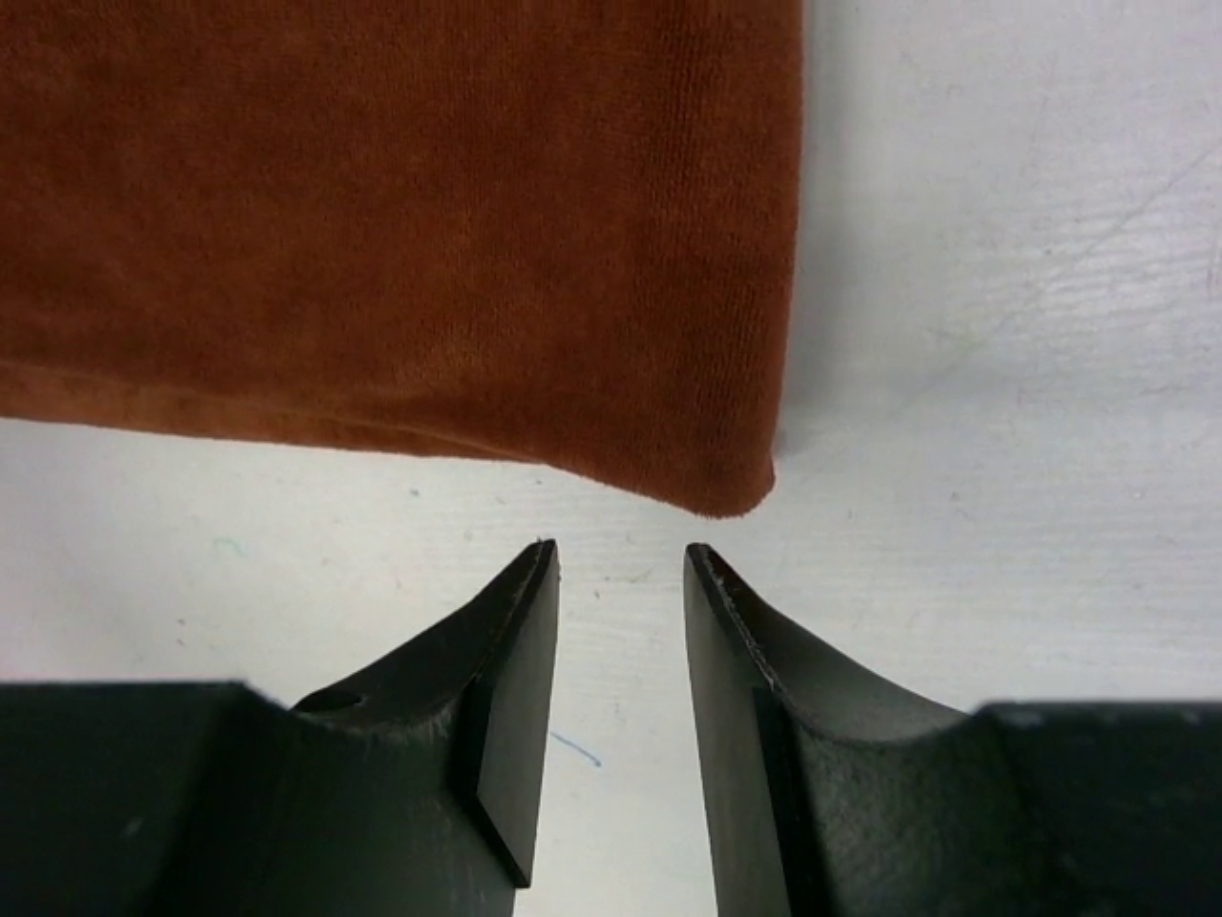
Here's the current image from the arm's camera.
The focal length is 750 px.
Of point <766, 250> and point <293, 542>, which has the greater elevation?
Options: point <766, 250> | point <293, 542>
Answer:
point <766, 250>
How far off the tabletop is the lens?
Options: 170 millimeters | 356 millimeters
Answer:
170 millimeters
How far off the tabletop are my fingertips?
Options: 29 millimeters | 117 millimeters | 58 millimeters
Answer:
58 millimeters
